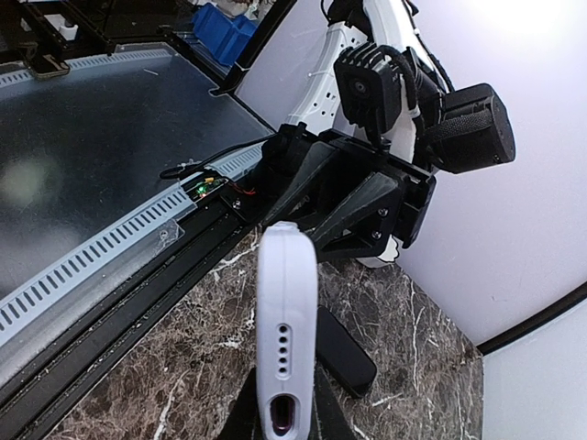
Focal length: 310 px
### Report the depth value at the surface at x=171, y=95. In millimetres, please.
583

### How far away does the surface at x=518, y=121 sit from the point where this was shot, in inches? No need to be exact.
20

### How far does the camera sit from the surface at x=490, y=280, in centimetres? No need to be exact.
68

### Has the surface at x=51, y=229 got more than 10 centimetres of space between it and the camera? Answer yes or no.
Yes.

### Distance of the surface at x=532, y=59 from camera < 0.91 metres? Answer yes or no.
Yes.

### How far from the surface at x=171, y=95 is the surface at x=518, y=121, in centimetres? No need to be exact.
72

